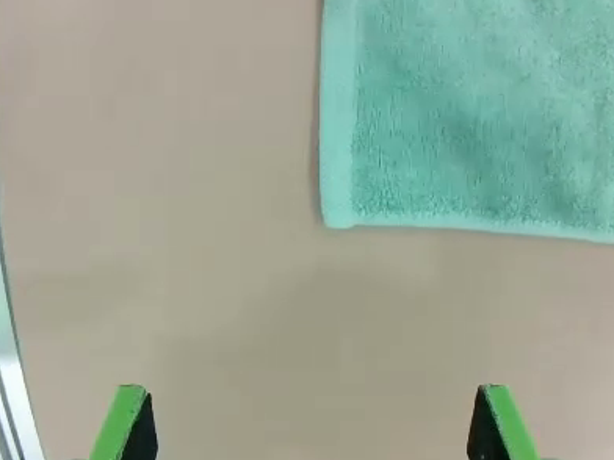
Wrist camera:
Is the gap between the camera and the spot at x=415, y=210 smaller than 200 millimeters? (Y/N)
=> N.
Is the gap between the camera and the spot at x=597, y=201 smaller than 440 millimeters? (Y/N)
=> Y.
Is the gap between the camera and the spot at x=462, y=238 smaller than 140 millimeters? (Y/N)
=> N.
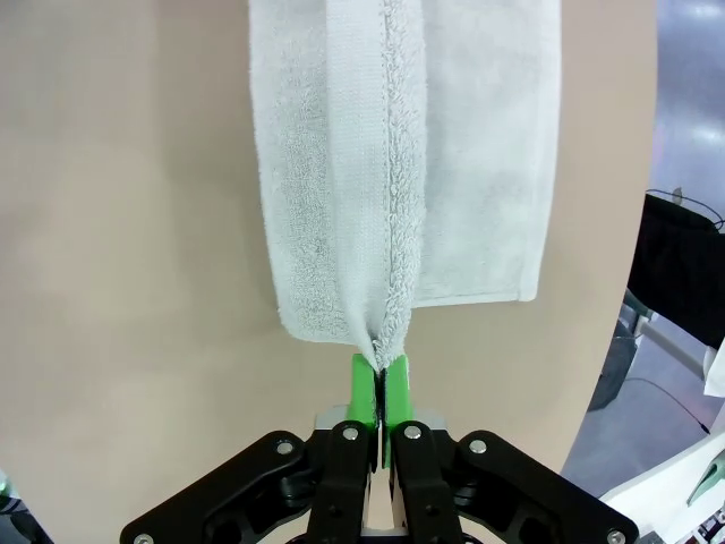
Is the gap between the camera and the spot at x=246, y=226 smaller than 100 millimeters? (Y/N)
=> N.
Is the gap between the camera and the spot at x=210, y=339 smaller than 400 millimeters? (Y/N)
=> Y.
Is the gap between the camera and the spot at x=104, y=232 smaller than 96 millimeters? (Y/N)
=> N.
